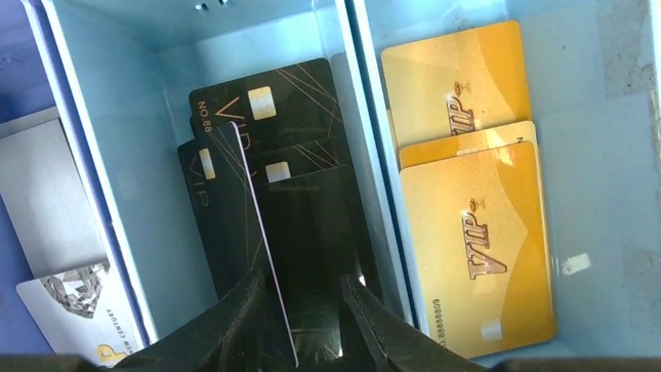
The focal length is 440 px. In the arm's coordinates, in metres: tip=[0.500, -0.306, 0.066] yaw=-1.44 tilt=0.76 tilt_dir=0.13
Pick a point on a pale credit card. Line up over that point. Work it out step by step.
Pale credit card: at (472, 193)
Going straight down, the gripper lands at: (303, 268)
Offset right in the picture ≈ 0.068 m
Offset up in the picture ≈ 0.030 m
Picture right, in the arm's axes = (cos(yaw), sin(yaw)) = (cos(-1.44), sin(-1.44)) = (0.130, -0.991)
Picture up, in the arm's axes = (-sin(yaw), cos(yaw)) = (0.991, 0.130)
Move = offset right · picture right + offset up · picture up = 0.068 · (0.130, -0.991) + 0.030 · (0.991, 0.130) = (0.039, -0.063) m
Target = tip + move = (0.500, -0.306) + (0.039, -0.063) = (0.539, -0.369) m
Length of the move = √(0.039² + (-0.063)²) = 0.074 m
Lined up before the move (within 0.02 m)? 0.074 ≥ 0.02, so no
